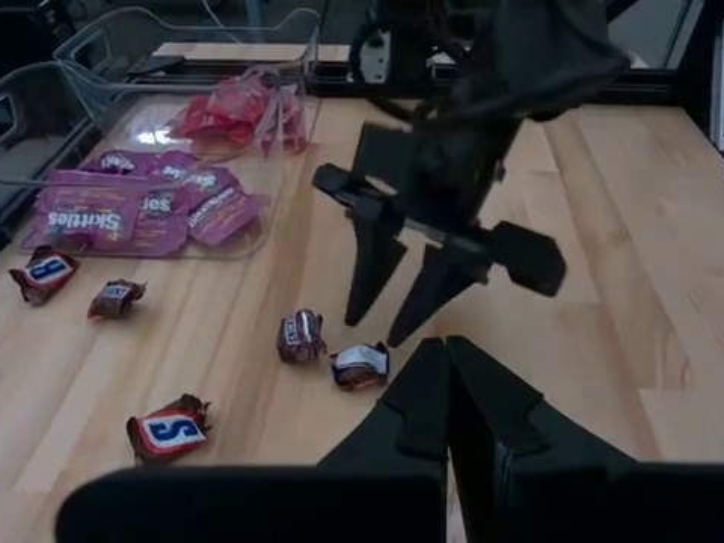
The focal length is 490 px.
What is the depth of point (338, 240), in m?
0.45
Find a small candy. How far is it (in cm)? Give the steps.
Position in the image: (169, 432)
Edges: (163, 409), (183, 455)
Span in the image = sqrt((183 - 163)**2 + (455 - 409)**2) = 50 px
Real span ~ 3.0 cm
Distance = focal length * real span / span in the image = 490 * 3.0 / 50 = 29.4 cm
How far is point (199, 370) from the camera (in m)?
0.34
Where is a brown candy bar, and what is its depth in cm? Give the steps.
Position in the image: (300, 344)
Edges: (297, 311), (302, 361)
Span in the image = sqrt((302 - 297)**2 + (361 - 311)**2) = 50 px
Real span ~ 3.5 cm
Distance = focal length * real span / span in the image = 490 * 3.5 / 50 = 34.3 cm
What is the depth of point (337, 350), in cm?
35.8
